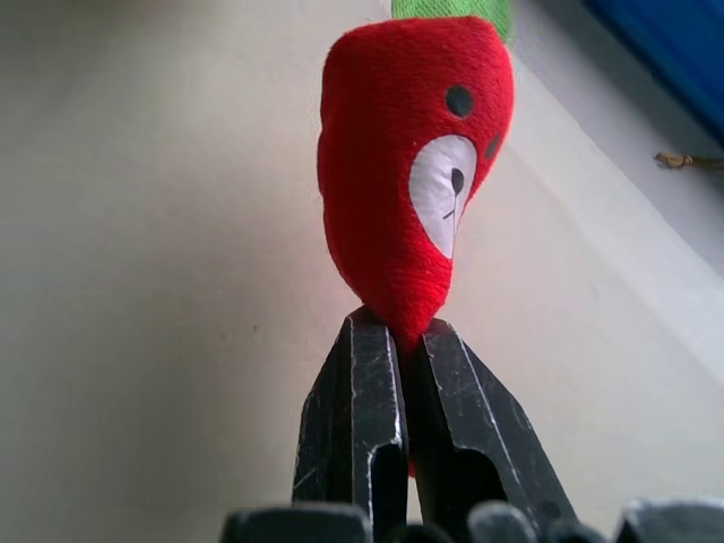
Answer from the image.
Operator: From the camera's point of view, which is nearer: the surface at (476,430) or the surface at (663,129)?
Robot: surface at (476,430)
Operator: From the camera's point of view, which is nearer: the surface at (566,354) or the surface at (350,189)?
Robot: surface at (350,189)
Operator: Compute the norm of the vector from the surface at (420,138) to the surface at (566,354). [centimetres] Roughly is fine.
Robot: 11
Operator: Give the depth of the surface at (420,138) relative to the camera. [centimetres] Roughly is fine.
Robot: 8
